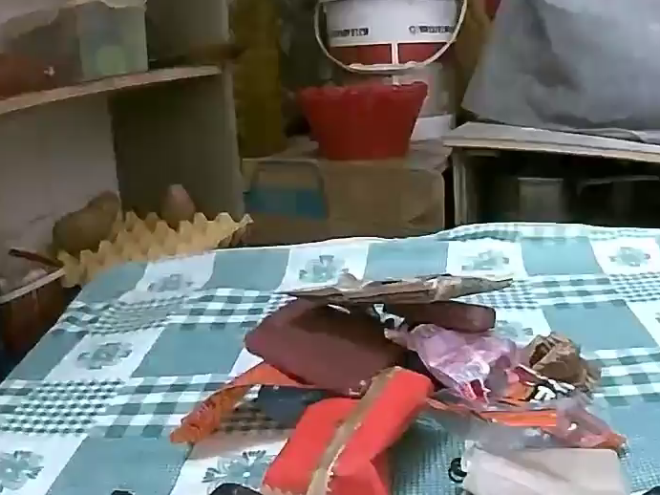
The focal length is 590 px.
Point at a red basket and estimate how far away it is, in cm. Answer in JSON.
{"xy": [358, 121], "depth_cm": 93.2}
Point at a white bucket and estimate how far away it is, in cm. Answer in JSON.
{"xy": [395, 13], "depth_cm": 101.7}
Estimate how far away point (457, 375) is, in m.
0.316
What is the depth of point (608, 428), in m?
0.307
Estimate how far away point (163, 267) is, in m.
0.596
